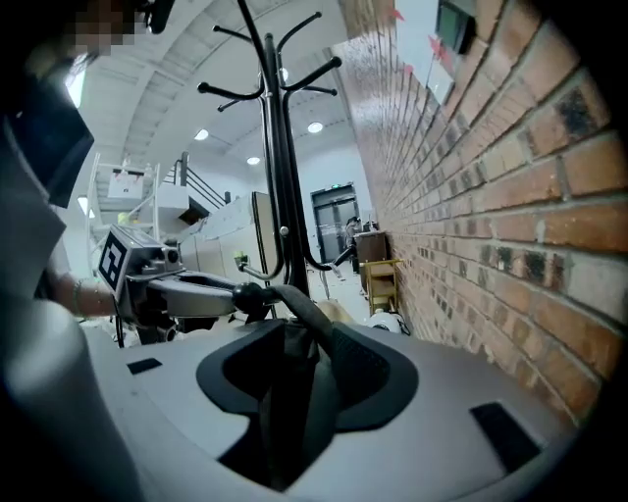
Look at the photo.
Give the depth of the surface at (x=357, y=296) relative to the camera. About 7 feet
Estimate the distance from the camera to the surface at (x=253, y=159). About 13 feet
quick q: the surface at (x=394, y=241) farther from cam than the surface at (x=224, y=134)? No
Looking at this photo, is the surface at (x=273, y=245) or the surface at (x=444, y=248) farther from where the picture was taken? The surface at (x=273, y=245)
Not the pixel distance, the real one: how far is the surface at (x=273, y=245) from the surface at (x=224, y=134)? About 13 feet
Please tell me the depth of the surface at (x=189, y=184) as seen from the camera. About 8 feet
